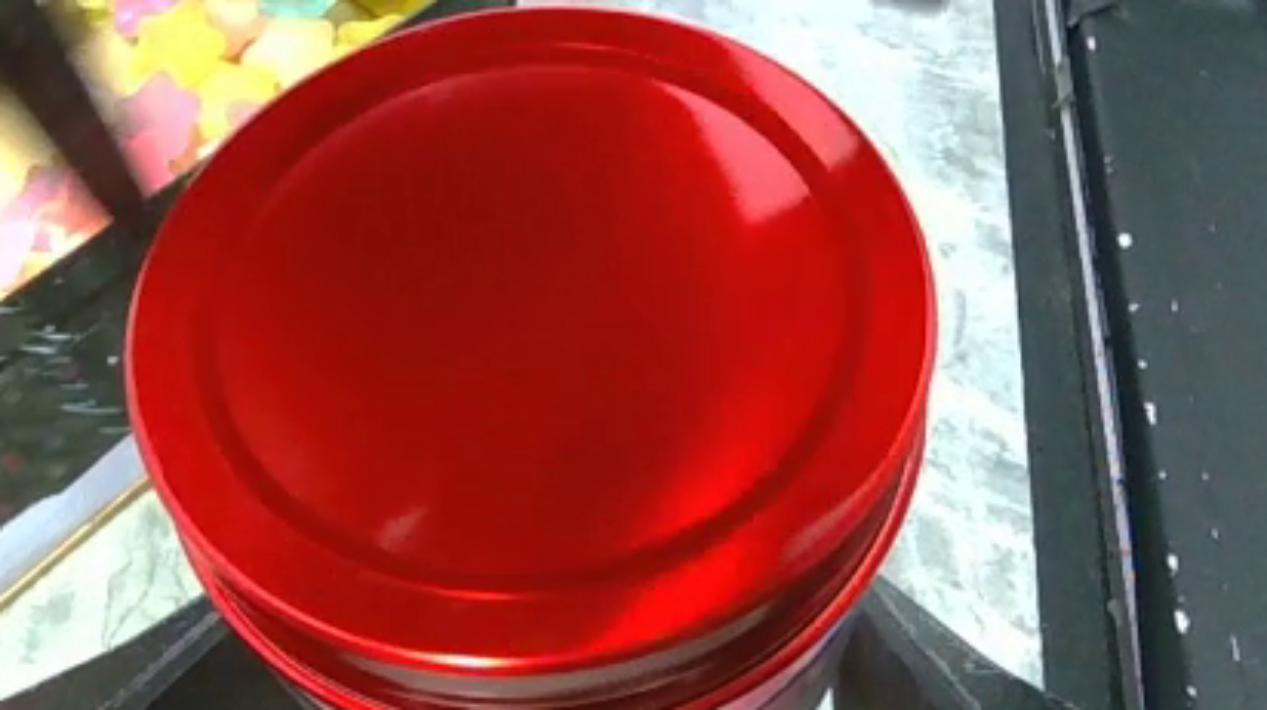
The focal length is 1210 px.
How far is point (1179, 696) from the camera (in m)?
0.200
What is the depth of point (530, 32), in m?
0.104
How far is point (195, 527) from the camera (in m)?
0.082
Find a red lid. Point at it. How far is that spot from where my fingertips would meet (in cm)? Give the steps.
Where the fingertips would meet: pixel (578, 593), depth ~ 14.9 cm
Red lid: pixel (530, 351), depth ~ 8.8 cm
Ahead = object depth - fingertip depth = 8.8 - 14.9 = -6.1 cm
Right of the fingertips ~ -0.1 cm
Down from the fingertips ~ -2.5 cm
Distance = sqrt(ahead**2 + right**2 + down**2) = sqrt((-6.1)**2 + (-0.1)**2 + (-2.5)**2) = 6.6 cm
